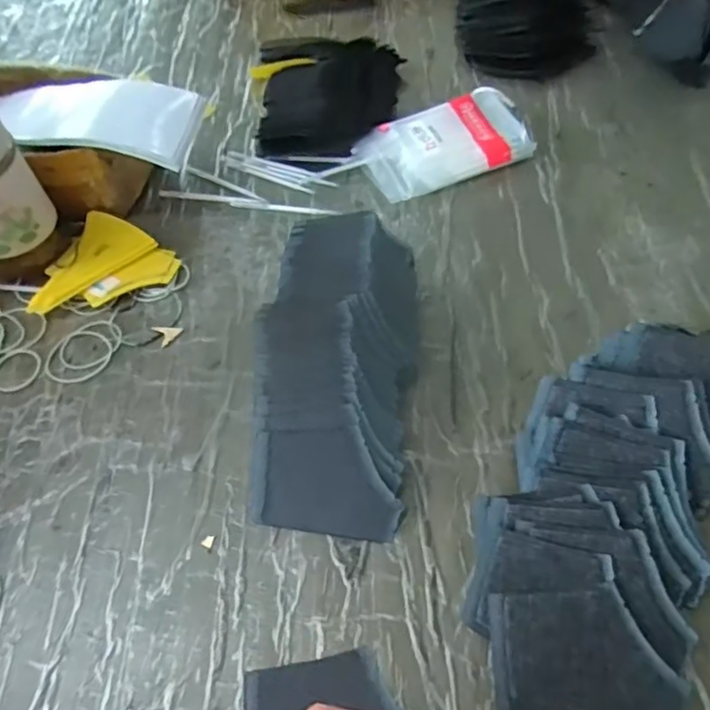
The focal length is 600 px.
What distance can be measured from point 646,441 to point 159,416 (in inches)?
14.10

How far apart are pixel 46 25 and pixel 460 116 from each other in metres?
0.633

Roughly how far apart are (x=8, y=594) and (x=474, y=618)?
307mm

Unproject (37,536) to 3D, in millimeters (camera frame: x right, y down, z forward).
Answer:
(-225, 129, 424)

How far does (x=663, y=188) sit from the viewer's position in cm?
57.3

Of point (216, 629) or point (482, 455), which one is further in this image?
point (482, 455)

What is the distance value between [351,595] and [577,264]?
0.343 metres

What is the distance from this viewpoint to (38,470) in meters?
0.455

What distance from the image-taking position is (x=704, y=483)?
390 mm

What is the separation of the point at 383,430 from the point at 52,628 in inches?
9.95

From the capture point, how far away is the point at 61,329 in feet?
1.737

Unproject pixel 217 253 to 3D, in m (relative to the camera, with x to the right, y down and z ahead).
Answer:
(-0.132, -0.097, 0.573)

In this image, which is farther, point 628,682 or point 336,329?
point 336,329

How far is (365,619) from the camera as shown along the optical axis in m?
0.378

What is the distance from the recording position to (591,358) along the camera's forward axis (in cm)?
45.4

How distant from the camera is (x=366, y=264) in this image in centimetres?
47.0

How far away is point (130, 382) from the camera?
0.494 meters

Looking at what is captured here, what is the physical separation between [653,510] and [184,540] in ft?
1.020

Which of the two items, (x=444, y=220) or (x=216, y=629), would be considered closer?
(x=216, y=629)

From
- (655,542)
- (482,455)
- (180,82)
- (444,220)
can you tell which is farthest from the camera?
(180,82)

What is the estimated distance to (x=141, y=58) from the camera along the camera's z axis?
2.526 ft

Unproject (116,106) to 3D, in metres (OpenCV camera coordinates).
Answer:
(-0.236, -0.246, 0.592)

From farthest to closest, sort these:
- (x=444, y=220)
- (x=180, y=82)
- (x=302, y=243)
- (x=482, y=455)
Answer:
(x=180, y=82)
(x=444, y=220)
(x=302, y=243)
(x=482, y=455)
